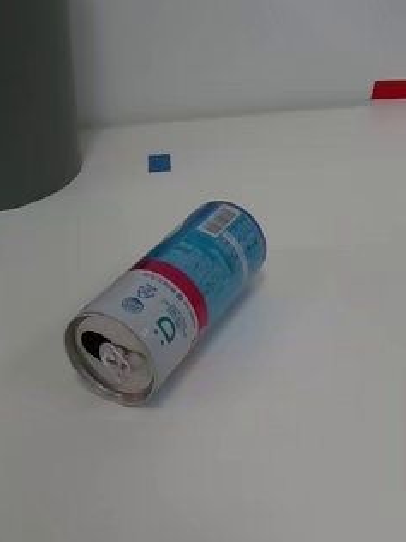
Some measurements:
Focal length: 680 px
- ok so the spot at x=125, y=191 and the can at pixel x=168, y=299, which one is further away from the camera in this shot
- The spot at x=125, y=191.
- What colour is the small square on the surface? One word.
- Blue
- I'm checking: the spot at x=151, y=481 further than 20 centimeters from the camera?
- Yep.
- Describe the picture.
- An opened blue and white drink can with a red band lies on its side on a white surface, with a dark grey cylindrical object, a small blue square and a bit of red behind it.
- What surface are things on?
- A plain white surface
